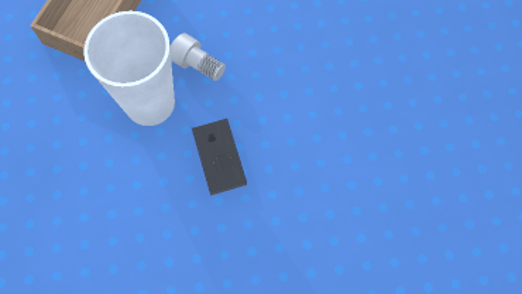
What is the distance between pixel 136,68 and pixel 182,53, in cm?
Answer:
4.7 centimeters
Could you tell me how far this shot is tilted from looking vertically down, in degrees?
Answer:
19 degrees
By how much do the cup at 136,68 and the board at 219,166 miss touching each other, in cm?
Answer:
2.8 centimeters
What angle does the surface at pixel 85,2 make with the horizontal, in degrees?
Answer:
0 degrees
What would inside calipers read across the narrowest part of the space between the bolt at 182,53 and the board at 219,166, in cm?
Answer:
4.0 centimeters
